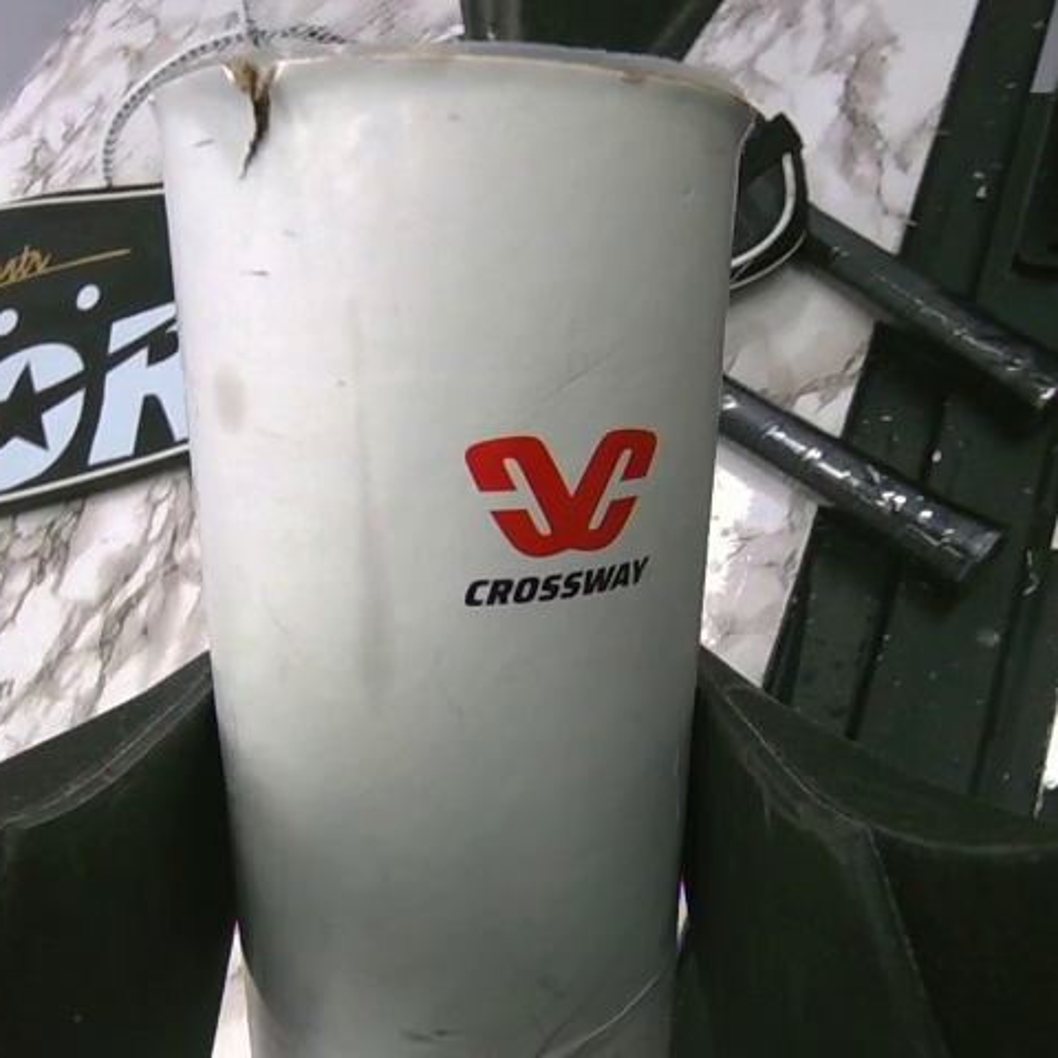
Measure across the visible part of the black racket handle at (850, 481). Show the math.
True span ≈ 2.2 cm
Edges: (836, 507), (864, 457)
Span in pixels = sqrt((864 - 836)^2 + (507 - 457)^2) = 57 px
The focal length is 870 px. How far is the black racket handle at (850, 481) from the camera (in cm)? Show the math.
Distance = focal length * true span / span in pixels = 870 * 2.2 / 57 = 33.6 cm
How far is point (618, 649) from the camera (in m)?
0.090
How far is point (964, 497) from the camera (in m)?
0.341
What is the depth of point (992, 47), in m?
0.432
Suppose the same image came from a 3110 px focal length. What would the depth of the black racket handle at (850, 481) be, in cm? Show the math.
Distance = focal length * true span / span in pixels = 3110 * 2.2 / 57 = 120.0 cm
